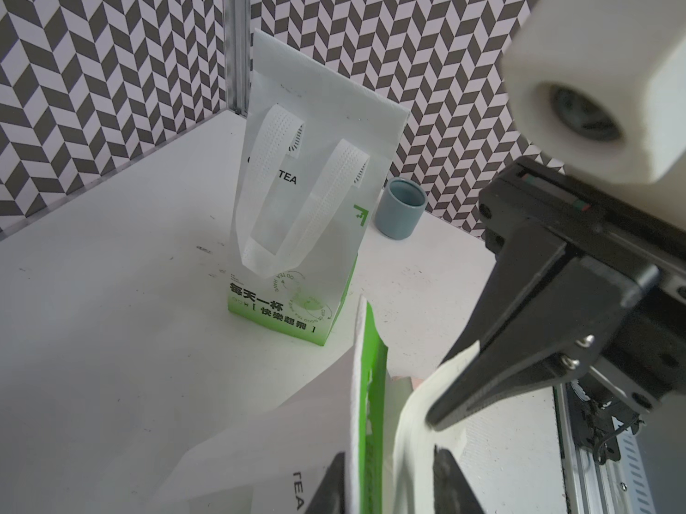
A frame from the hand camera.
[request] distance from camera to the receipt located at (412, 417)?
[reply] ~10.2 centimetres.
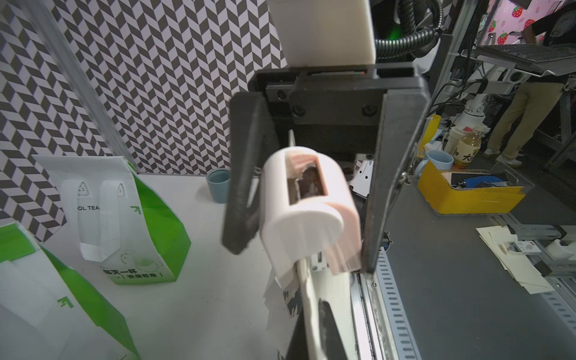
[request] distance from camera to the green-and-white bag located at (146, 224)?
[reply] ~35.4 centimetres.
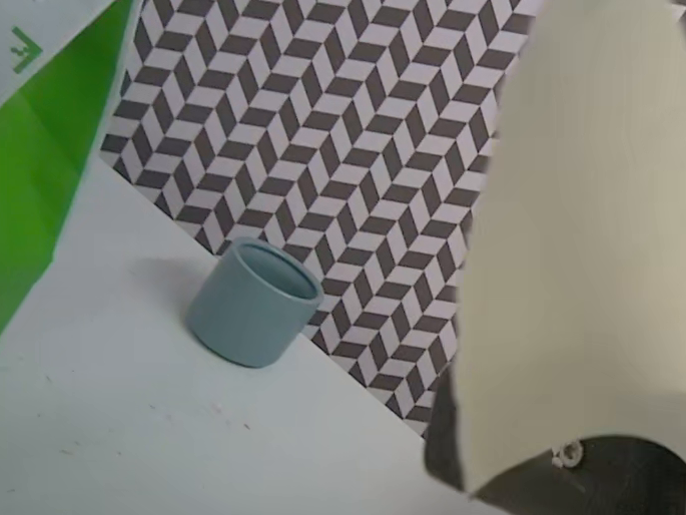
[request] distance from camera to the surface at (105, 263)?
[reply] ~64.2 centimetres.
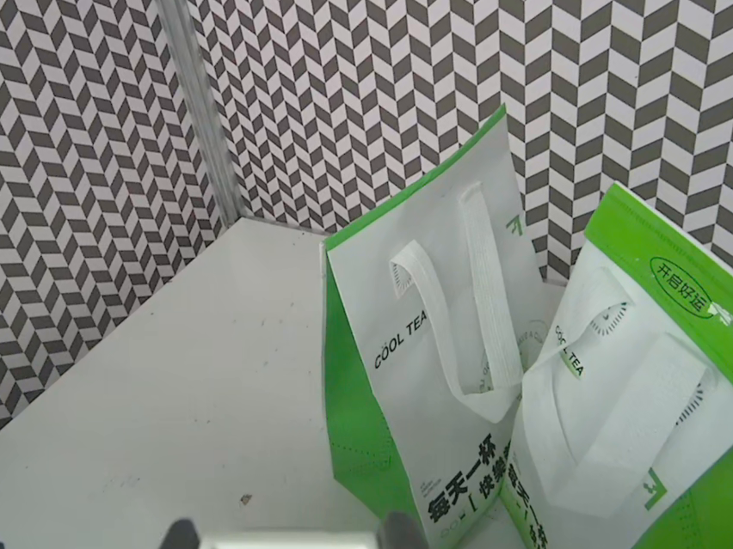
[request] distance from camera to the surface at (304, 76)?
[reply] ~71.2 centimetres.
